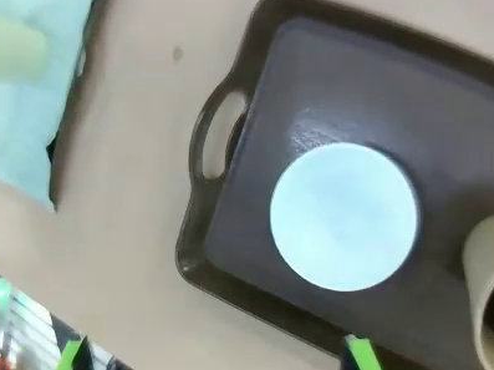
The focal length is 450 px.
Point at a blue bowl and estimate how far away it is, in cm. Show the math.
Location: (344, 216)
Edges: (344, 142), (344, 290)
Size in the image = 290 − 142 = 148 px
Physical size ≈ 11.4 cm
Distance = focal length × physical size / size in the image = 450 × 11.4 / 148 = 34.7 cm
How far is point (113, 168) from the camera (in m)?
0.485
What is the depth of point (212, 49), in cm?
41.3
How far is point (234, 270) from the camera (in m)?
0.441
